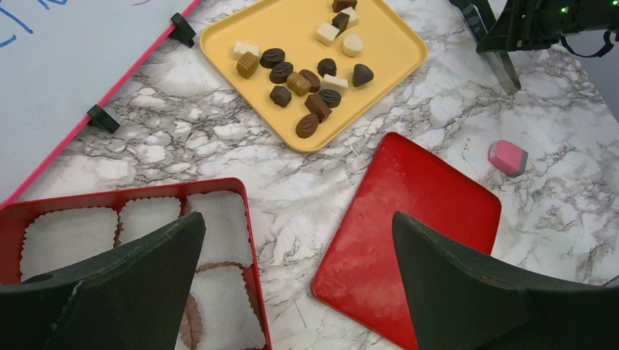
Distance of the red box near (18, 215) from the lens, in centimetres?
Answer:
27.5 centimetres
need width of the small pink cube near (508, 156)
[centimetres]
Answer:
5.8 centimetres
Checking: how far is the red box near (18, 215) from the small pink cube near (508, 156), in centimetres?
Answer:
59.5 centimetres
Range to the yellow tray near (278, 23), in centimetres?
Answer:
46.0 centimetres
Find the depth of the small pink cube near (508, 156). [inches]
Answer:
18.7 inches
